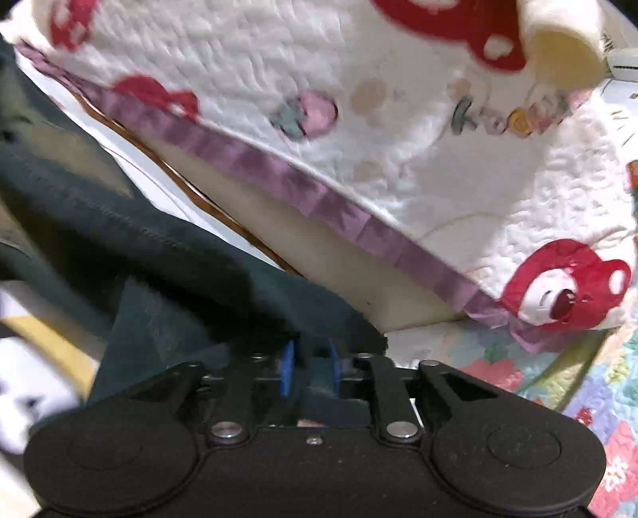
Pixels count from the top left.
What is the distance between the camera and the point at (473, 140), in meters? 0.303
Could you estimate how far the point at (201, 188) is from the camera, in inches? 16.7
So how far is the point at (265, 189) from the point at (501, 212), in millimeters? 332
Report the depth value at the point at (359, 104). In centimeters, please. 31.4
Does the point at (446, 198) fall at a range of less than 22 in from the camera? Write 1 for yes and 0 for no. 1
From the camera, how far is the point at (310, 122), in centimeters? 33.9
